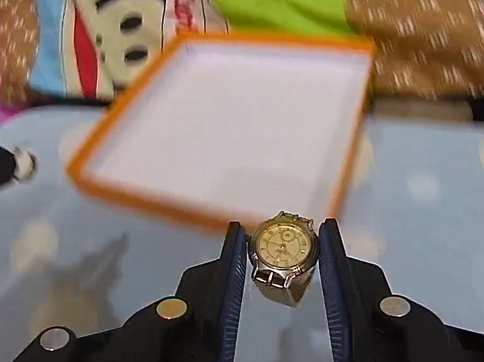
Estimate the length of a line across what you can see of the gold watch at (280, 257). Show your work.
Real size ≈ 2.5 cm
Opposite edges: (269, 288), (296, 214)
Size in the image = √((296 − 269)² + (288 − 214)²) = 79 px
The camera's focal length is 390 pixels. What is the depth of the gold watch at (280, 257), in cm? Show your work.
Distance from the camera = focal length × real size / size in the image = 390 × 2.5 / 79 = 12.3 cm
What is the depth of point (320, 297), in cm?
21.1
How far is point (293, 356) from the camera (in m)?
0.19
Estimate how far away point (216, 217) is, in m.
0.24
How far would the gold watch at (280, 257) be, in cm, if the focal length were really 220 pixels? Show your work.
Distance from the camera = focal length × real size / size in the image = 220 × 2.5 / 79 = 7.0 cm
